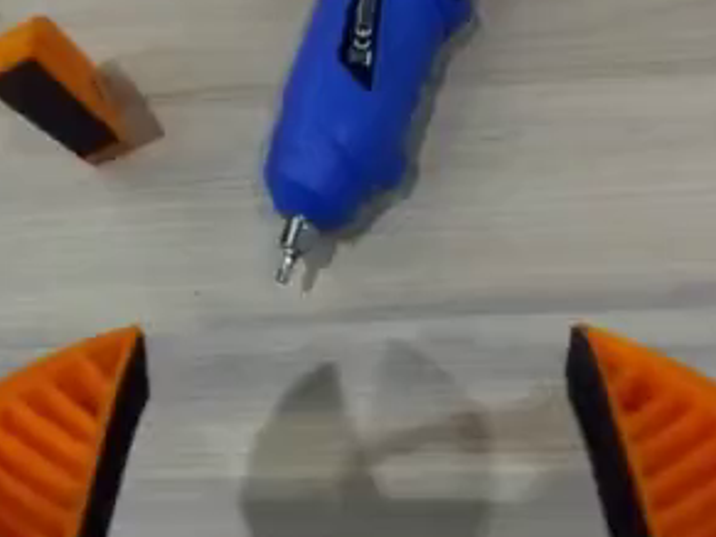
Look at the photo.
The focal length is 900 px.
- Is distance camera to the spot at pixel (242, 304) smaller than 500 millimetres?
- yes
- Is distance camera to the spot at pixel (446, 28) smaller than 100 millimetres?
- no
- Is distance camera to the spot at pixel (370, 304) smaller than 800 millimetres?
- yes
- Is distance camera to the spot at pixel (579, 77) smaller than 150 millimetres?
- no
- Is distance camera to the spot at pixel (70, 141) smaller than 800 millimetres?
- yes
- Is distance camera to the spot at pixel (286, 368) smaller than 200 millimetres?
- no
- Compute the depth of the spot at pixel (589, 28) in camera coordinates. [millimetres]
- About 349 millimetres.
- What's the length of the vector from the spot at pixel (286, 368) to the spot at pixel (70, 141), in millimetres?
- About 115 millimetres, straight-line.
